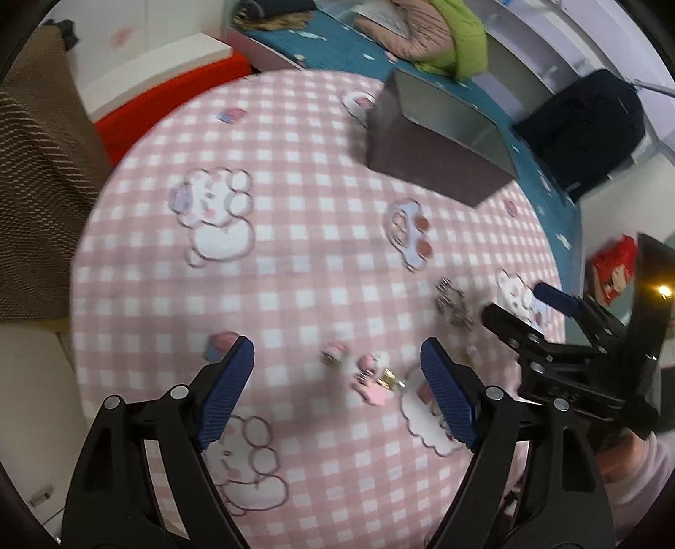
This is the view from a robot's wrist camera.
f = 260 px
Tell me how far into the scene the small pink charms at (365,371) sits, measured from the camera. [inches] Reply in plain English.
In camera coordinates, the small pink charms at (365,371) has a depth of 6.6 inches.
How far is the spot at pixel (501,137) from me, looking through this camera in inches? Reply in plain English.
Looking through the camera, the spot at pixel (501,137) is about 8.6 inches away.
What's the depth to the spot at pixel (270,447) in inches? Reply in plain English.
The spot at pixel (270,447) appears at a camera distance of 5.2 inches.
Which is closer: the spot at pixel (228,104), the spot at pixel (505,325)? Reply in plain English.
The nearer to the camera, of the spot at pixel (228,104) and the spot at pixel (505,325), is the spot at pixel (505,325).
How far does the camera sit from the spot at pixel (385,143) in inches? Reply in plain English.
The distance from the camera to the spot at pixel (385,143) is 7.5 inches.
